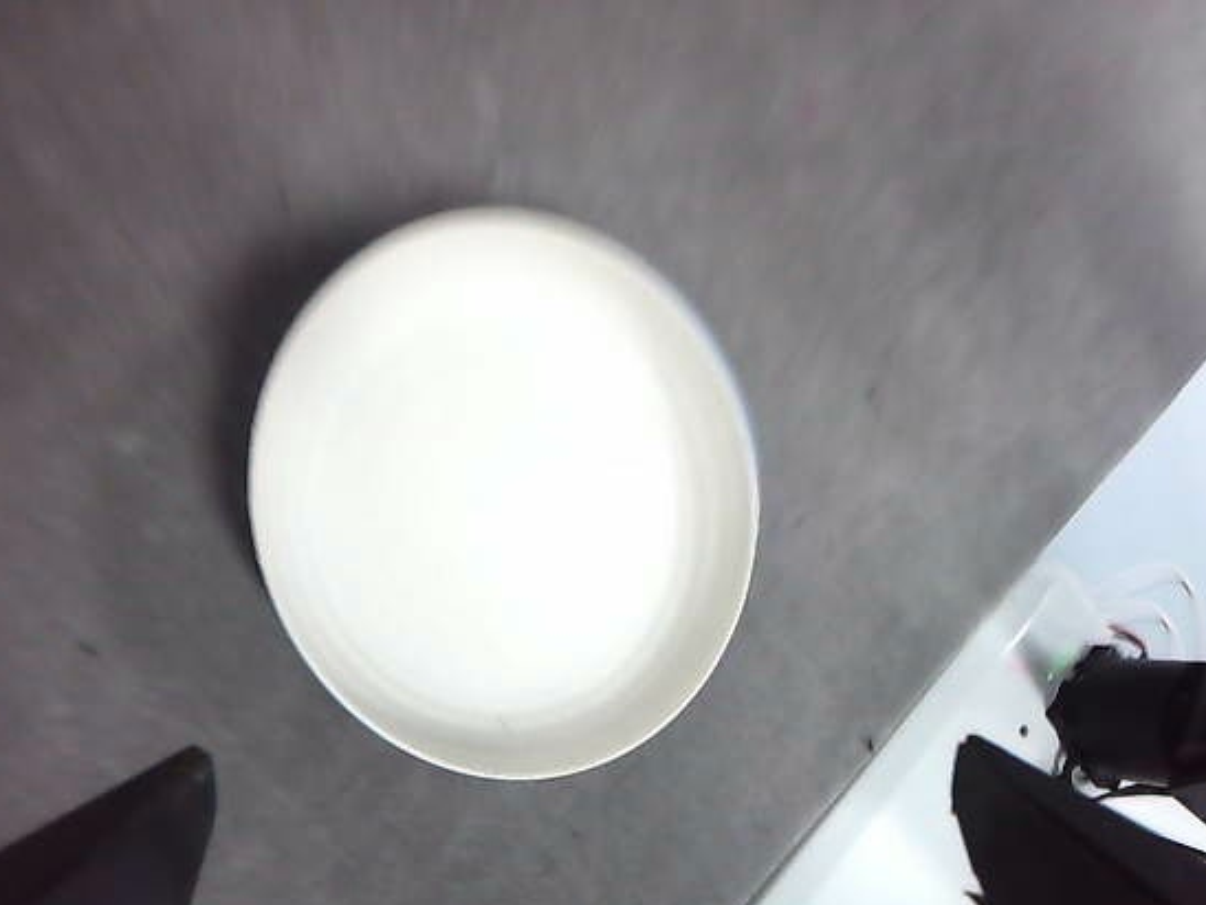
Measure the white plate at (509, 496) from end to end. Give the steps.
True size ≈ 20.9 cm
Edge pixels: (502, 210), (502, 778)
Apparent size = 778 - 210 = 568 px
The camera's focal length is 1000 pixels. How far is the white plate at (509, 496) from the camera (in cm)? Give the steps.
Depth = focal length · true size / apparent size = 1000 · 20.9 / 568 = 36.8 cm
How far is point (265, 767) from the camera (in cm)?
35.5
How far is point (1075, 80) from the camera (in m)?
0.541
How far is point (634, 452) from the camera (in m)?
0.412
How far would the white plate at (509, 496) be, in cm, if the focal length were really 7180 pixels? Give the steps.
Depth = focal length · true size / apparent size = 7180 · 20.9 / 568 = 264.2 cm
